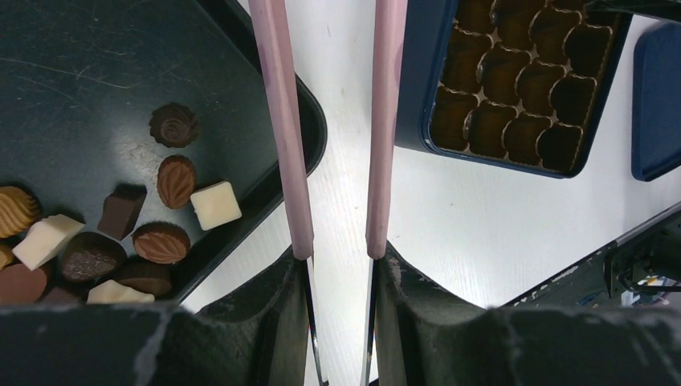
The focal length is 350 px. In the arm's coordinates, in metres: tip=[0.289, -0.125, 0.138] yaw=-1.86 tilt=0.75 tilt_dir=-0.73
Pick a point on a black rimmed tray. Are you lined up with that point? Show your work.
Black rimmed tray: at (103, 59)
Going straight down, the gripper lands at: (287, 191)
Error right in the picture ≈ -0.105 m
Error up in the picture ≈ 0.086 m
Picture right, in the arm's axes = (cos(yaw), sin(yaw)) = (cos(-1.86), sin(-1.86)) = (-0.285, -0.958)
Picture up, in the arm's axes = (-sin(yaw), cos(yaw)) = (0.958, -0.285)
Move = error right × picture right + error up × picture up = -0.105 × (-0.285, -0.958) + 0.086 × (0.958, -0.285) = (0.112, 0.076) m
Goal = tip + move = (0.289, -0.125) + (0.112, 0.076) = (0.401, -0.049) m
Length of the move = √(0.112² + 0.076²) = 0.135 m
Lined up (within 0.02 m)? 0.135 ≥ 0.02, so no
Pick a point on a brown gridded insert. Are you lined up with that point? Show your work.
Brown gridded insert: at (528, 50)
Going straight down, the gripper lands at: (287, 191)
Error right in the picture ≈ 0.193 m
Error up in the picture ≈ 0.103 m
Picture right, in the arm's axes = (cos(yaw), sin(yaw)) = (cos(-1.86), sin(-1.86)) = (-0.285, -0.958)
Picture up, in the arm's axes = (-sin(yaw), cos(yaw)) = (0.958, -0.285)
Move = error right × picture right + error up × picture up = 0.193 × (-0.285, -0.958) + 0.103 × (0.958, -0.285) = (0.044, -0.214) m
Goal = tip + move = (0.289, -0.125) + (0.044, -0.214) = (0.333, -0.339) m
Length of the move = √(0.044² + (-0.214)²) = 0.218 m
Lined up (within 0.02 m)? 0.218 ≥ 0.02, so no
